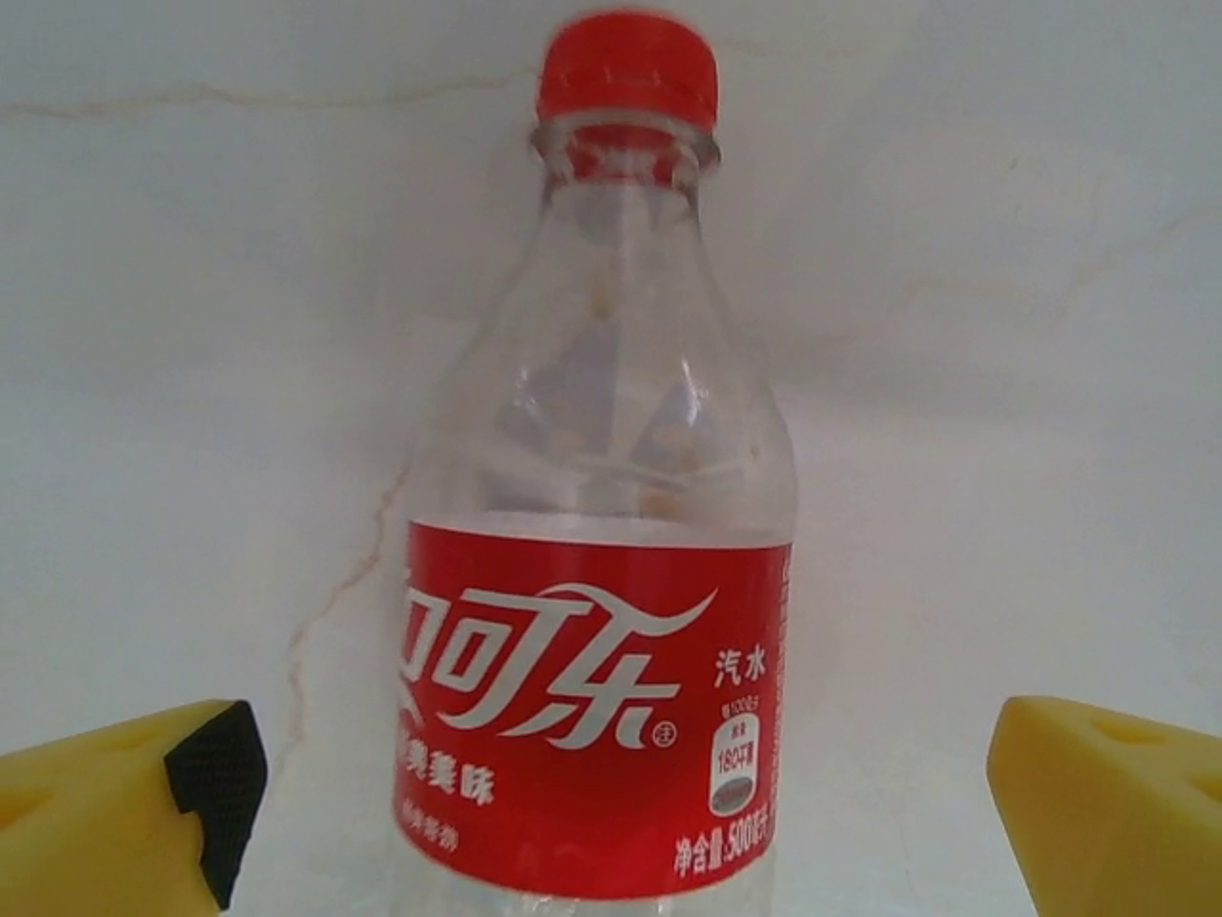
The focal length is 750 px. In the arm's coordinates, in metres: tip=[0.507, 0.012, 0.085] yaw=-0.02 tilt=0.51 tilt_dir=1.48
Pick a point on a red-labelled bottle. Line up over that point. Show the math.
Red-labelled bottle: pixel (592, 728)
Going straight down, the gripper lands at: (624, 733)
Gap right in the image ≈ -0.004 m
Gap up in the image ≈ 0.001 m
Image right, in the arm's axes = (cos(yaw), sin(yaw)) = (cos(-0.02), sin(-0.02)) = (1.000, -0.020)
Image up, in the arm's axes = (-sin(yaw), cos(yaw)) = (0.020, 1.000)
Move = gap right · image right + gap up · image up = -0.004 · (1.000, -0.020) + 0.001 · (0.020, 1.000) = (-0.004, 0.001) m
Goal = tip + move = (0.507, 0.012) + (-0.004, 0.001) = (0.503, 0.013) m
Length of the move = √((-0.004)² + 0.001²) = 0.004 m
Lined up before moving (within 0.02 m)? 0.004 < 0.02, so yes
